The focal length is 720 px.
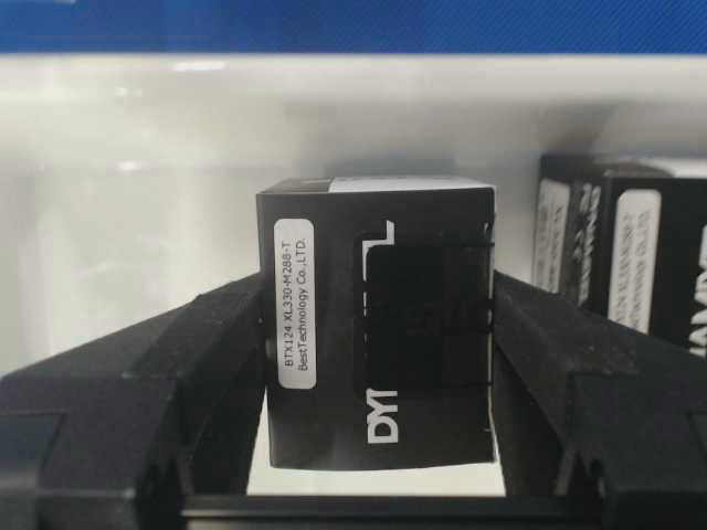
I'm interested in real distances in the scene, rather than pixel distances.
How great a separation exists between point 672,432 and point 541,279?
0.111m

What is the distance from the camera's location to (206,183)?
19.3 centimetres

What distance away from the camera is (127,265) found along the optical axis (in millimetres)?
199

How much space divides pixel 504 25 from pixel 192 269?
0.346ft

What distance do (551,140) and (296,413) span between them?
0.304 ft

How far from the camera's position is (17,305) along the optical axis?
0.661 feet

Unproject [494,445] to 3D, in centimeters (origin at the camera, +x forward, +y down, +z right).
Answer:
(14.5, 3.5, 2.9)

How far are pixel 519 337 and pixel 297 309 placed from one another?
0.046 meters

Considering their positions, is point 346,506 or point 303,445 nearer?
point 346,506

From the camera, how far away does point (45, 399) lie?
84 mm

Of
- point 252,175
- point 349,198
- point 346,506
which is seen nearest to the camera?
point 346,506

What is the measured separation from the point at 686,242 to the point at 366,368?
68 mm

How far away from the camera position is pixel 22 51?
18.7 centimetres

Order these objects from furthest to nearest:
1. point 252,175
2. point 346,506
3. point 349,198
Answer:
point 252,175, point 349,198, point 346,506

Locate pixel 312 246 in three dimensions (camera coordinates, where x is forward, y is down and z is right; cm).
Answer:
(14.1, -0.6, -0.7)

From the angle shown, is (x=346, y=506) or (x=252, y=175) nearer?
(x=346, y=506)

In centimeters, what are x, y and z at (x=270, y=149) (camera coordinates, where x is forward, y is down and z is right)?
(18.6, -3.3, -2.0)

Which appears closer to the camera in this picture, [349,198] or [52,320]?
[349,198]

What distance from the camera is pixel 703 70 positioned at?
150 mm

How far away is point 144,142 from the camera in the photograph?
18.6cm

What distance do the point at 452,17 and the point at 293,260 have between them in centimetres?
8.6

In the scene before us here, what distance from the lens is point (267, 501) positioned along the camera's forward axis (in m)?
0.077

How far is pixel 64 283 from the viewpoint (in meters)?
0.201
